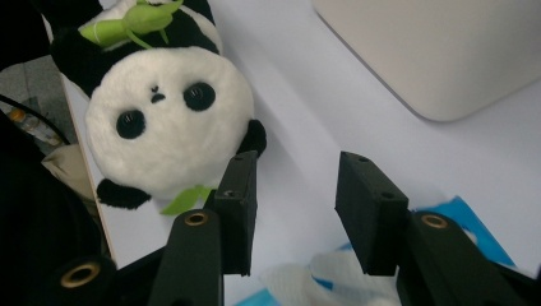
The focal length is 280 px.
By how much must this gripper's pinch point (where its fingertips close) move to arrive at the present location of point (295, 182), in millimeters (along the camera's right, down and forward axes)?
(15, 22, 148)

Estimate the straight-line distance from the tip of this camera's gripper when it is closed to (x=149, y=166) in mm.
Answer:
124

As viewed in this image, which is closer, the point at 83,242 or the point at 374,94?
the point at 374,94

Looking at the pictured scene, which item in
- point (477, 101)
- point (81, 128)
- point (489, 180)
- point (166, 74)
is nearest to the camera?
point (166, 74)

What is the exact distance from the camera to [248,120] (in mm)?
227

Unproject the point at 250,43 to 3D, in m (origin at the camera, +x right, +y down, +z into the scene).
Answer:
(-0.025, -0.140, 0.356)

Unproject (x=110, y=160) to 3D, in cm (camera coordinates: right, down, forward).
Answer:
(-11.4, 0.5, 19.7)

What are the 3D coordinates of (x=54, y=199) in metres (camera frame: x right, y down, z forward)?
(-0.290, 0.063, 0.369)

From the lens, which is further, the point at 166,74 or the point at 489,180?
the point at 489,180

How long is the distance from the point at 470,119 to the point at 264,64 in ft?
0.737

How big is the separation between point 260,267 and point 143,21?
8.12 inches

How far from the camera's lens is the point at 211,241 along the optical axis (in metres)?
0.060

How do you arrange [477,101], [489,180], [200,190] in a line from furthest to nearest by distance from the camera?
[477,101], [489,180], [200,190]

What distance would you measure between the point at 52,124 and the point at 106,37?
1.256m

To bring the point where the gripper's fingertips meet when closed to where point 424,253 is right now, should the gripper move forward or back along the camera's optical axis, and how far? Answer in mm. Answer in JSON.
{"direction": "back", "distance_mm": 53}

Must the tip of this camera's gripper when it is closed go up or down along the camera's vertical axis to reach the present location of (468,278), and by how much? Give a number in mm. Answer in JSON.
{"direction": "down", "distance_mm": 17}

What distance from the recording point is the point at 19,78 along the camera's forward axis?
143.2 centimetres

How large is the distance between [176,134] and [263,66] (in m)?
0.179

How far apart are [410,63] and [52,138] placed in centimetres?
138.7

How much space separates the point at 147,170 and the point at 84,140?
178 mm

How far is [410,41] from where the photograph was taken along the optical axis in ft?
0.808

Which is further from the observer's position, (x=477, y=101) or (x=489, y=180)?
(x=477, y=101)

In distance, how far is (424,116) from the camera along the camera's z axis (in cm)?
26.4

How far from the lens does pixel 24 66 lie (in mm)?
1470

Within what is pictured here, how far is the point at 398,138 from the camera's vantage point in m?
0.267

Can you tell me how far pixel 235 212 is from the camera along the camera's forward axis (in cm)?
7.1

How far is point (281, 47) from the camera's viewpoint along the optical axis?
1.132ft
